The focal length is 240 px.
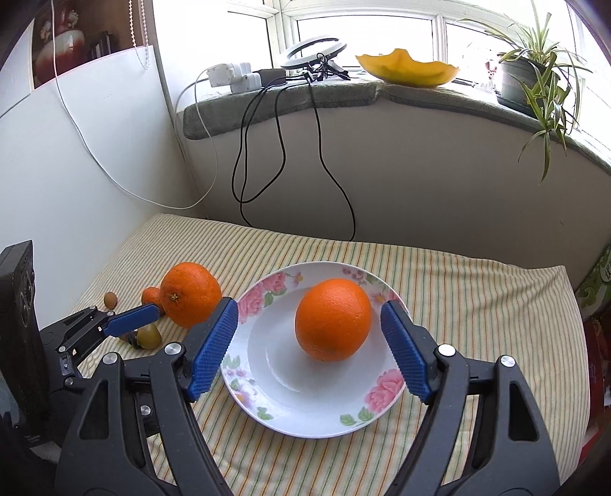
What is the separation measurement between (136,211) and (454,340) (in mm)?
600

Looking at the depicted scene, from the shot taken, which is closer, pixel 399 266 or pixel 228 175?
pixel 399 266

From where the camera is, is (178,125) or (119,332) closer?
(119,332)

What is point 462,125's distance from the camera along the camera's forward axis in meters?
0.279

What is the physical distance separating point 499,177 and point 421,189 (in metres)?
0.158

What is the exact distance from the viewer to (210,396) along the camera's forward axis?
18.1 centimetres

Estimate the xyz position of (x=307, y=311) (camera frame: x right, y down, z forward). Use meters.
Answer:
(0.000, 0.057, 0.187)

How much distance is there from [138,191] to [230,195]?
22.6 centimetres

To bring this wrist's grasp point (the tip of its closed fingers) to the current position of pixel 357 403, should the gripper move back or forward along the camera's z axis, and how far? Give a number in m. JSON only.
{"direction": "forward", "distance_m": 0.025}

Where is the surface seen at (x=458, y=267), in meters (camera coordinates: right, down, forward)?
(0.195, 0.034, 0.259)

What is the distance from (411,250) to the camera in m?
0.296

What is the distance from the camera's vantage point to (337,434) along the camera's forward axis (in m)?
0.128

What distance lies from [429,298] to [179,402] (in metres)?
0.262

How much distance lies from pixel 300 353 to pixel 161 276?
0.818ft

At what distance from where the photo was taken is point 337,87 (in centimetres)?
31.7

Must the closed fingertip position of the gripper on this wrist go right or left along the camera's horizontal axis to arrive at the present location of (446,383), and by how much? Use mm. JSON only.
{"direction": "right", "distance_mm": 42}

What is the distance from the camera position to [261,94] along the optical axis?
360 mm

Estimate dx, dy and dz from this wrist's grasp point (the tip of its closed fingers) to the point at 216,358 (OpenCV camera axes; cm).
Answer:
(-3.7, 1.0, -4.9)

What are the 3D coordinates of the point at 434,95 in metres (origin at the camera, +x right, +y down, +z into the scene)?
(0.194, -0.223, 0.270)

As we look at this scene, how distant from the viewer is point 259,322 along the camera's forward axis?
0.229 metres

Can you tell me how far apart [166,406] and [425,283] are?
0.279 metres

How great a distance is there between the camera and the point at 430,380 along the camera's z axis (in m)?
0.061

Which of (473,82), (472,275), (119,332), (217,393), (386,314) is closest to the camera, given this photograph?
(386,314)

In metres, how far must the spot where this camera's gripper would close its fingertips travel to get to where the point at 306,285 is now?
0.125

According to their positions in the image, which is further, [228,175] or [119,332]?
[228,175]

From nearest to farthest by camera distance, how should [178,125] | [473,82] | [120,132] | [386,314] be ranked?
[386,314], [120,132], [178,125], [473,82]

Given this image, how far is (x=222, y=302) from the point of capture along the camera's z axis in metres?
0.107
